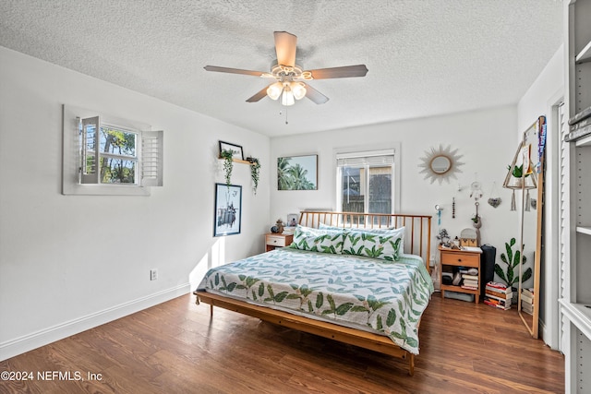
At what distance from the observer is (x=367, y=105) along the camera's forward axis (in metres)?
3.45

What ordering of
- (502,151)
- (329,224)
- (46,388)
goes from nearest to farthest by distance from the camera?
(46,388) → (502,151) → (329,224)

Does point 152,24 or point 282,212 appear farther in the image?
point 282,212

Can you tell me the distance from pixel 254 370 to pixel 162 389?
635 mm

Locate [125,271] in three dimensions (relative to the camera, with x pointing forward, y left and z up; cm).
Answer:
(302, 191, -84)

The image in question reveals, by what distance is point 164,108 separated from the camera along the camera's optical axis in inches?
135

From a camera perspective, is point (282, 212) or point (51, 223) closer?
point (51, 223)

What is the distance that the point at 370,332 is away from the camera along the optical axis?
2.01 metres

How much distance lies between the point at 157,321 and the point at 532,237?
164 inches

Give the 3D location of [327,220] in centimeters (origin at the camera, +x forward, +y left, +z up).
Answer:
(468, -55, -40)

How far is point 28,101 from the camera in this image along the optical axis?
233 cm

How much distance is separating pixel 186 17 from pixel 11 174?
1.97 metres

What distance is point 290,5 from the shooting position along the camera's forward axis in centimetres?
170

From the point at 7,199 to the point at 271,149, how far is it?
3.78 metres

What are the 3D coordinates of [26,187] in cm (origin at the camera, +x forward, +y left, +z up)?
(231, 231, 8)

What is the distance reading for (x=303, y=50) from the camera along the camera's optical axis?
217 centimetres

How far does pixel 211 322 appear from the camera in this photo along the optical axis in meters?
2.82

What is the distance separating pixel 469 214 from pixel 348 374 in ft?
9.24

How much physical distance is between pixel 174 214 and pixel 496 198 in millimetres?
4248

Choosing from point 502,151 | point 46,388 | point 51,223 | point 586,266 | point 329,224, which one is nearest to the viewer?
point 586,266

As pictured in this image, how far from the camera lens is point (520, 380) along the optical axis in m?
1.92

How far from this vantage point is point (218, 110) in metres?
3.71

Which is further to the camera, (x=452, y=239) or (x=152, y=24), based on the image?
(x=452, y=239)
